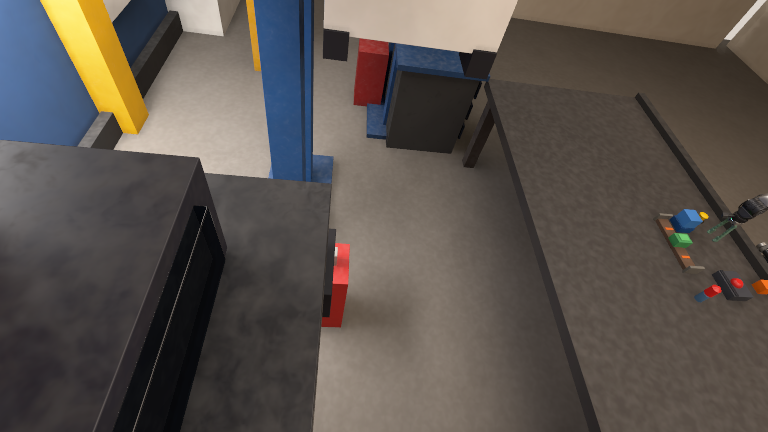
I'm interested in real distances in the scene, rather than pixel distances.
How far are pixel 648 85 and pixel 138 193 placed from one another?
21.147 ft

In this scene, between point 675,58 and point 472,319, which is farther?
point 675,58

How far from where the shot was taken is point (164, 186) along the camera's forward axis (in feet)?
1.606

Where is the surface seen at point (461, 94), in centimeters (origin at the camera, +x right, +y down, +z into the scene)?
(65.4, -102.6, 324.3)

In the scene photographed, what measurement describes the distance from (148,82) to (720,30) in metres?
8.224

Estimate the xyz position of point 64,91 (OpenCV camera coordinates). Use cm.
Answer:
(-226.0, -88.1, 271.7)

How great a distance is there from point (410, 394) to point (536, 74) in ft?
14.218

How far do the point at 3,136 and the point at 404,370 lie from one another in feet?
9.109

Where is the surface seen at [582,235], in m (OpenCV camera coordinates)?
(1.155, 0.113, 2.235)

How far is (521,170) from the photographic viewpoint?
250.1 cm

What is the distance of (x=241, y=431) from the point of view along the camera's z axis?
0.537 m

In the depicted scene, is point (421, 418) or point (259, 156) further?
point (259, 156)

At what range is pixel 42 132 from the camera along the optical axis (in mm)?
2543

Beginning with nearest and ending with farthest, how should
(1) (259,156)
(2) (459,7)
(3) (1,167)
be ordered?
(3) (1,167) → (2) (459,7) → (1) (259,156)

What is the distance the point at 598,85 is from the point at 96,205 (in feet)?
19.162

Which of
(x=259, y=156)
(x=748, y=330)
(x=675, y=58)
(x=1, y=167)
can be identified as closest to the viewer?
(x=1, y=167)

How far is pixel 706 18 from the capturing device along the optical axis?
19.709 ft

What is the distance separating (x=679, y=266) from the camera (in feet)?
7.231

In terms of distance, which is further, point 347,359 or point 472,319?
point 472,319

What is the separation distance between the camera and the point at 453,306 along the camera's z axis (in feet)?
9.113

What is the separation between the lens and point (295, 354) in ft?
2.005

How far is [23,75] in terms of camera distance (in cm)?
235.8

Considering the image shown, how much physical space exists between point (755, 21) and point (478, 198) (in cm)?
642.5
